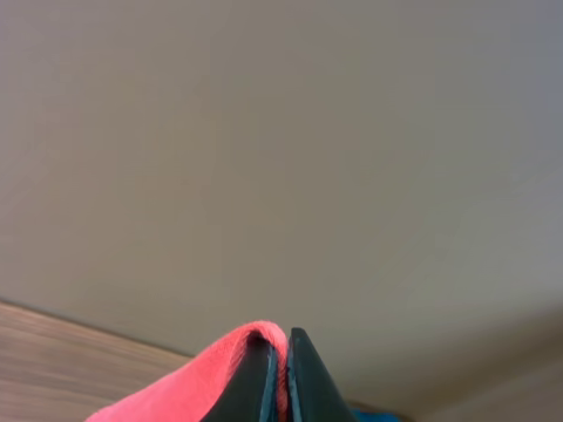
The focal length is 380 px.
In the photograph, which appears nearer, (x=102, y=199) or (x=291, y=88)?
(x=291, y=88)

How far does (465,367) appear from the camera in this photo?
0.779m

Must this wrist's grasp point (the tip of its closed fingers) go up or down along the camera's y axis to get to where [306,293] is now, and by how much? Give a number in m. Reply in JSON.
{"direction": "down", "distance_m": 0.086}

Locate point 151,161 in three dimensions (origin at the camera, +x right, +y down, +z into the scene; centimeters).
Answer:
(-13.1, -5.0, 38.5)

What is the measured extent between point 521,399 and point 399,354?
13.36 inches

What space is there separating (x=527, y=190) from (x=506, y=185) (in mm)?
37

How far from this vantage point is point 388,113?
1.272ft

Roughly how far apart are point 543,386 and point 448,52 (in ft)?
2.539

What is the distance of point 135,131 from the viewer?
14.29 inches

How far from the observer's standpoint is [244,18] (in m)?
0.313

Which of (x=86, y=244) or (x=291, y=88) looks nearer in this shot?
(x=291, y=88)

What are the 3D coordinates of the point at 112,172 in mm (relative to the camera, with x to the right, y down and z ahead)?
(-172, -39, 387)

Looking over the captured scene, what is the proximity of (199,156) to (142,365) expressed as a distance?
34.7 cm

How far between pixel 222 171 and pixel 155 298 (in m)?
0.220

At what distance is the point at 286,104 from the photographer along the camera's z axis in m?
0.366

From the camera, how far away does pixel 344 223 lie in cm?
47.8

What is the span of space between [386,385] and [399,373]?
0.151 ft

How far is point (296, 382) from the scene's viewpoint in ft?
0.218

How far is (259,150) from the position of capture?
0.395 m

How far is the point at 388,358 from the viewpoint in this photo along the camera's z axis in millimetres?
705

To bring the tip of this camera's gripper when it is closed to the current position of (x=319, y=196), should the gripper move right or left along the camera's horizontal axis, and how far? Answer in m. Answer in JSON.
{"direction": "right", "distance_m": 0.044}

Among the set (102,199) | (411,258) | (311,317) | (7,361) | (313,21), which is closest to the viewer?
(313,21)

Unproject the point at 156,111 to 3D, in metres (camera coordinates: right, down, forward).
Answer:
(-0.116, -0.092, 0.354)

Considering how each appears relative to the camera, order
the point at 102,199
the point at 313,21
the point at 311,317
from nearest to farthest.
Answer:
the point at 313,21 < the point at 102,199 < the point at 311,317

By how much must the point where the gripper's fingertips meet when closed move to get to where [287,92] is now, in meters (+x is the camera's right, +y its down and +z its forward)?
(0.006, -0.146, 0.263)

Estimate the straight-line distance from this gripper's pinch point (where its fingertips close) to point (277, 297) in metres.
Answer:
0.462

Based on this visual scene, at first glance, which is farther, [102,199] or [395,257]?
[395,257]
